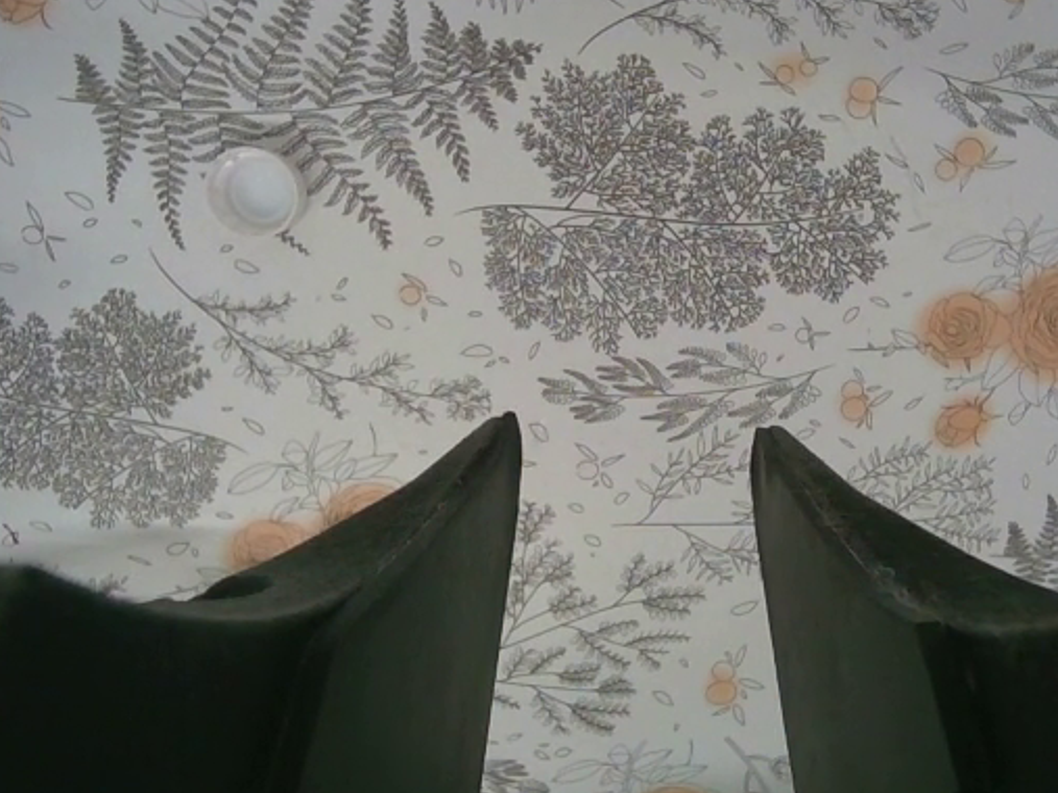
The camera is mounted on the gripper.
A gripper closing on the white cap needs an opening of about 33 millimetres.
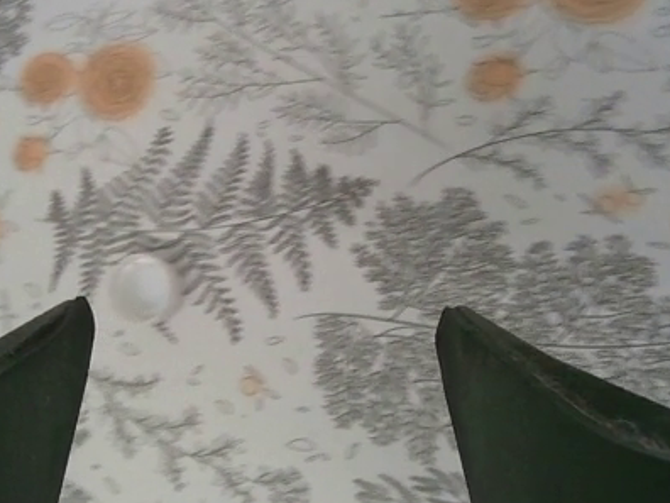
A gripper closing on the round translucent white cap at (x=142, y=280) needs an opening of about 30 millimetres.
